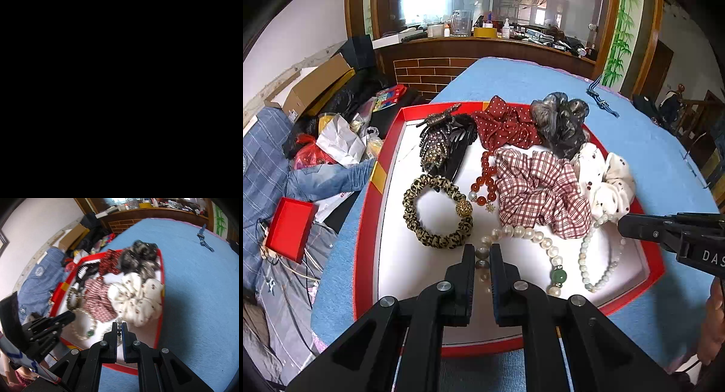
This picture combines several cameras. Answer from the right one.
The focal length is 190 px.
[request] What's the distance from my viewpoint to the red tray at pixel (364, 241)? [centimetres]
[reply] 11.5 centimetres.
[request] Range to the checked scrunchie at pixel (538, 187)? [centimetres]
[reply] 14.9 centimetres.
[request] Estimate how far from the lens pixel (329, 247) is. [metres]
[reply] 0.456 metres.
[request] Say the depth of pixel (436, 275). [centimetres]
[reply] 12.6 centimetres.
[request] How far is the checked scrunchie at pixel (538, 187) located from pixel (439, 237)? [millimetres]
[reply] 90 millimetres.
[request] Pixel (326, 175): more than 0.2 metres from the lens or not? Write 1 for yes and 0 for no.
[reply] 1
